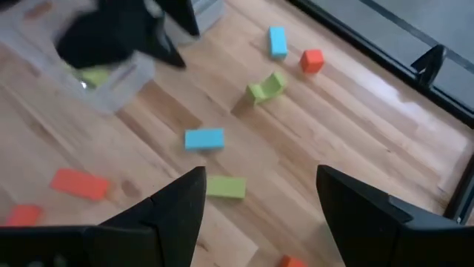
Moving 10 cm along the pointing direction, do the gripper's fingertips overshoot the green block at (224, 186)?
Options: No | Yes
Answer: No
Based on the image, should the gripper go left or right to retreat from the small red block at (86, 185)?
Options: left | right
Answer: right
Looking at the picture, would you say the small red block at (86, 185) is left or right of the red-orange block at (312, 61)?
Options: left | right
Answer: left
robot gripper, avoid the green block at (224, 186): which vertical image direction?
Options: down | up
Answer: up
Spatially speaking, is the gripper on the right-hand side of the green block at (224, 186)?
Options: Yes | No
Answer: Yes
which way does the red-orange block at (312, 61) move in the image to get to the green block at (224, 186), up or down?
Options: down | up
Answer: down
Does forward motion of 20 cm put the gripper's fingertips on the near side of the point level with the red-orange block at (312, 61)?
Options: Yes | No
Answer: Yes
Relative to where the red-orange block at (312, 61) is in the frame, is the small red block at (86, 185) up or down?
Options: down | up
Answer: down
